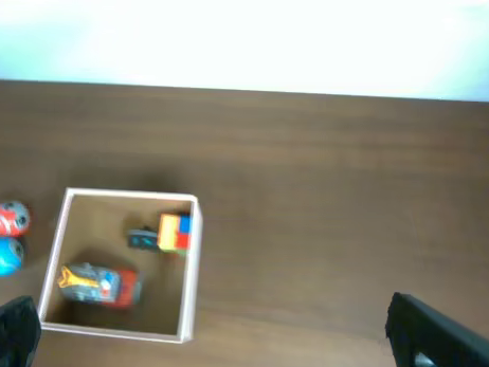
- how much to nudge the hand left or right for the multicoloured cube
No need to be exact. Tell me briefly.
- 0.04 meters to the left, more or less.
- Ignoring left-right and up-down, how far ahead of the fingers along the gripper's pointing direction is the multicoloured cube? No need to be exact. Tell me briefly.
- 0.37 meters along the approach axis.
